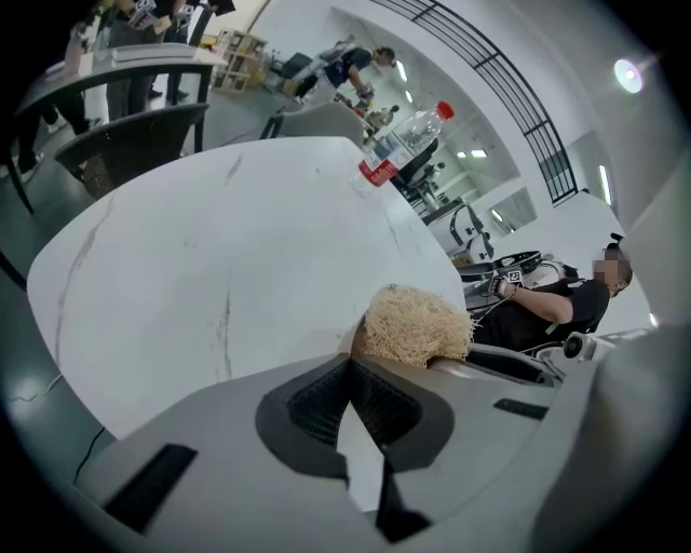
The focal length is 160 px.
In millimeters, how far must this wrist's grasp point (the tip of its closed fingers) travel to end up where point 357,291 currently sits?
98

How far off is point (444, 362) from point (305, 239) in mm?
172

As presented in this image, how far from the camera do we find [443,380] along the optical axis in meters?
0.058

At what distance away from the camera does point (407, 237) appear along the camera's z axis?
38.5 cm

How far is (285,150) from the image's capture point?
220mm

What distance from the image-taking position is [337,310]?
17.1 cm

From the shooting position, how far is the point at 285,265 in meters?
0.153

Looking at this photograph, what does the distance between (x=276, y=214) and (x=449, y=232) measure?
2.823 meters

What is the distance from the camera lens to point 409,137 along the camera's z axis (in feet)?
0.695

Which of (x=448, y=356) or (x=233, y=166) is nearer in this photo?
(x=448, y=356)

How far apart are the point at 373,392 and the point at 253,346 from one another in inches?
3.62

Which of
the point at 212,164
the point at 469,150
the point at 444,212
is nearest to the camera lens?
the point at 212,164

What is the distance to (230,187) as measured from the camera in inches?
5.50

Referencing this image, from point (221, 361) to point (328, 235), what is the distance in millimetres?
174

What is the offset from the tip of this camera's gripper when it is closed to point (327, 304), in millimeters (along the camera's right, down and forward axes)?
(-29, -22, 57)

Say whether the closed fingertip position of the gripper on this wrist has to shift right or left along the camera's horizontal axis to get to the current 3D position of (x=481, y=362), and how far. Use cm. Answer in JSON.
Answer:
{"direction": "right", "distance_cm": 9.6}

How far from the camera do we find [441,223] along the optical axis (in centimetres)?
241.2

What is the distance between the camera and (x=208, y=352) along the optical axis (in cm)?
8.6

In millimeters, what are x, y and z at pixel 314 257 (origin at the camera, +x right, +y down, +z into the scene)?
(-37, -19, 179)

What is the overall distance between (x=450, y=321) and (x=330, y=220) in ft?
0.629

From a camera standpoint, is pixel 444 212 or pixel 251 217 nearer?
pixel 251 217

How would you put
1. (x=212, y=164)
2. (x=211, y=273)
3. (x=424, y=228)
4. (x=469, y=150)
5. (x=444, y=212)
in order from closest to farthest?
(x=211, y=273)
(x=212, y=164)
(x=424, y=228)
(x=444, y=212)
(x=469, y=150)

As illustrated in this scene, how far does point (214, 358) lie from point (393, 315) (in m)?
0.124

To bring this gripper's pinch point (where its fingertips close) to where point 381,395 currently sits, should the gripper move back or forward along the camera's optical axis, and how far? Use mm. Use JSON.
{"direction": "back", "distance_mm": 39}

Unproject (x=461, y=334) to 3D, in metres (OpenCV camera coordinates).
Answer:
(0.066, 0.035, 0.081)

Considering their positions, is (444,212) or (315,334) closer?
(315,334)

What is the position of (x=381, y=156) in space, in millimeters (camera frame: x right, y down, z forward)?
(58, -206, 244)
